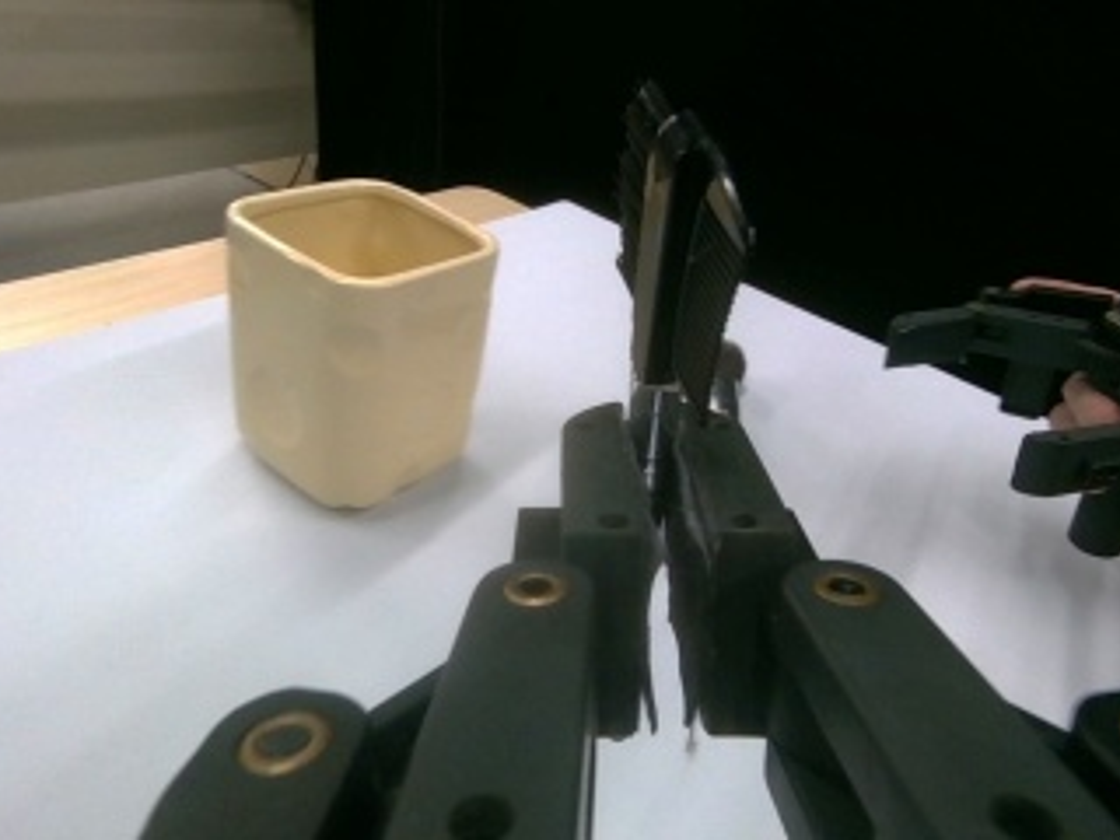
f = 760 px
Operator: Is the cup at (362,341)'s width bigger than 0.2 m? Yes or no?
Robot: no
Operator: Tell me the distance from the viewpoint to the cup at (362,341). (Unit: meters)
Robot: 0.260 m
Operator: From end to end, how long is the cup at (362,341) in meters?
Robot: 0.137 m
